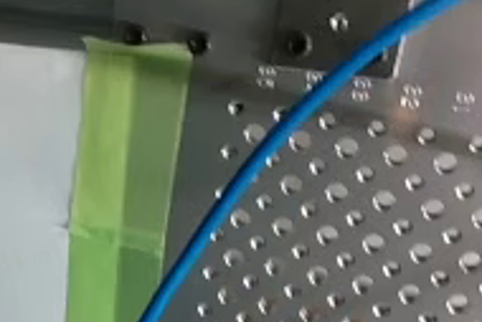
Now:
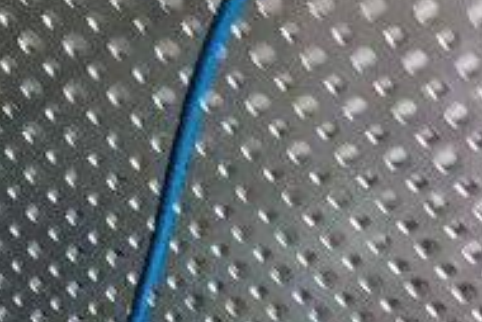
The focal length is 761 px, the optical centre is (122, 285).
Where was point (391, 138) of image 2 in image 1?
out of view
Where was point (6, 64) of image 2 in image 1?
[289, 289]
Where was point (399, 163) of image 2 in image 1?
out of view
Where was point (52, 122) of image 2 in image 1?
out of view
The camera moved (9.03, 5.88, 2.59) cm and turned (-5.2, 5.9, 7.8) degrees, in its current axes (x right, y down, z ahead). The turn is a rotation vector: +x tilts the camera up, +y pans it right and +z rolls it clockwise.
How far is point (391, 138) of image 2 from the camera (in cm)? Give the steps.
In image 1: out of view, so can't triangulate
Depth by eye ~ 32.0 cm
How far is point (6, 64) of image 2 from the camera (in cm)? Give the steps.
In image 1: (289, 289)
Lens distortion: small
With the camera's turn undone = (289, 289) rotated by (5.2, -5.9, -7.8) degrees = (204, 203)
Parallax in x = 204 - 6 = 198 px
Pixels from centre = 204 - 122 = 82 px
Depth = (focal length * move right - pixels from centre * move ahead) / parallax = (761 * 9.03 - 82 * 2.59) / 198 = (6871.83 - 212.38) / 198 = 6659.45 / 198 = 33.6 cm
